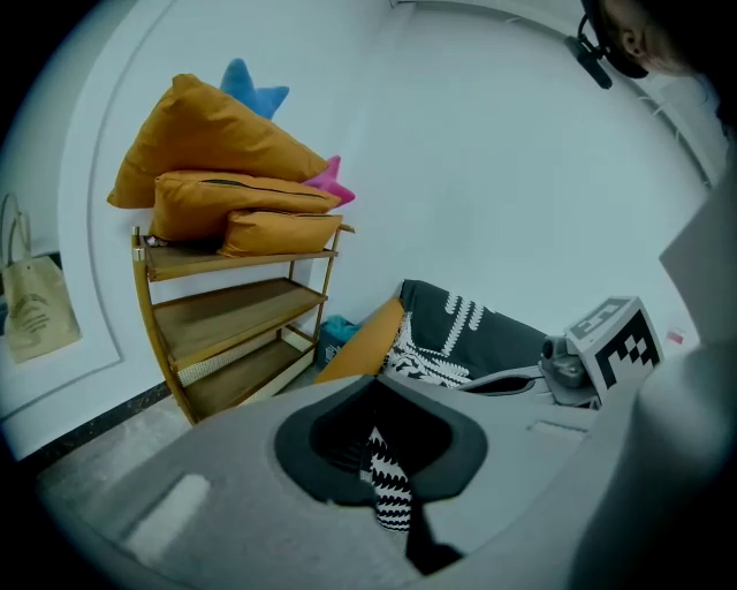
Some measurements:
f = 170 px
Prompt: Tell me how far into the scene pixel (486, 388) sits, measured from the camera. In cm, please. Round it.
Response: about 14 cm

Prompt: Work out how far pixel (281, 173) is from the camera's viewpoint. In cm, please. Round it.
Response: about 36 cm

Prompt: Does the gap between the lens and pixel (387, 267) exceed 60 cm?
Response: yes

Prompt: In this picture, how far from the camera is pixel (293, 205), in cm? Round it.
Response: about 41 cm

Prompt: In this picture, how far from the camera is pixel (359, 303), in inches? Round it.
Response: about 38 in

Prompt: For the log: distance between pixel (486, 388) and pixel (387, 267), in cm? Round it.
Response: about 76 cm

